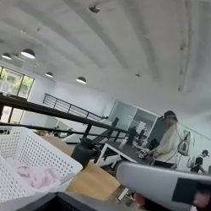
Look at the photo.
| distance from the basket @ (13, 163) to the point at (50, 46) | 632 centimeters |
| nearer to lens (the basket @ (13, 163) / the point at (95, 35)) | The basket @ (13, 163) |
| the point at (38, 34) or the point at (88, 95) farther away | The point at (88, 95) |
